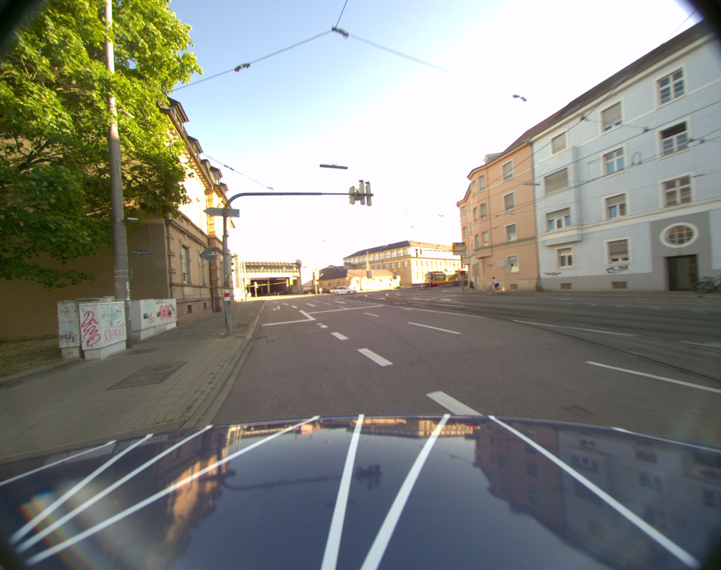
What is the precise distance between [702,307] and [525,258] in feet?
51.1

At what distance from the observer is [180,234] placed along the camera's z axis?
544 inches

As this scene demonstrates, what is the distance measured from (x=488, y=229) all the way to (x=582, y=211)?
957 centimetres

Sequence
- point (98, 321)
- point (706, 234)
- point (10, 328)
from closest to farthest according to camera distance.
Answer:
point (98, 321), point (10, 328), point (706, 234)

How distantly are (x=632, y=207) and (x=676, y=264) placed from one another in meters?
4.71

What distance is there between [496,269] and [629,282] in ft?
38.8

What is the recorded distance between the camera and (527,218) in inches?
1011

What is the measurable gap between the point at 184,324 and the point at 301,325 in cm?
633

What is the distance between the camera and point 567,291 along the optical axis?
22575mm

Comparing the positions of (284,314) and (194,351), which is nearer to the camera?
(194,351)

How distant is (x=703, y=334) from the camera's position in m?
6.29

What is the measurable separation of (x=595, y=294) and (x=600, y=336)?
58.3ft

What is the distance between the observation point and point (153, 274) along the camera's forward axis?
38.7ft

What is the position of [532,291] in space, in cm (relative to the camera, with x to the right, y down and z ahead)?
(1726, 37, 2557)

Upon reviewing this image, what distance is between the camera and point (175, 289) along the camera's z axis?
1278 cm

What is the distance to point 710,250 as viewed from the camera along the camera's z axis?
15081mm

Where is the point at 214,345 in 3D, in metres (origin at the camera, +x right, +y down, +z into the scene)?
(-4.83, 1.90, 8.32)

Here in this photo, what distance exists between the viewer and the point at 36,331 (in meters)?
10.5

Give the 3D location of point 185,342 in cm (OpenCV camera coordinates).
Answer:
(-620, 192, 891)

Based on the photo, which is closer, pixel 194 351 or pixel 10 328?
pixel 194 351

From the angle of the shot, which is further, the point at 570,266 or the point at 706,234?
the point at 570,266

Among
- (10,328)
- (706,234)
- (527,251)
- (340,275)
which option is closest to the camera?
(10,328)

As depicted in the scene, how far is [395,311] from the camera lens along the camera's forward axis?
1557 centimetres
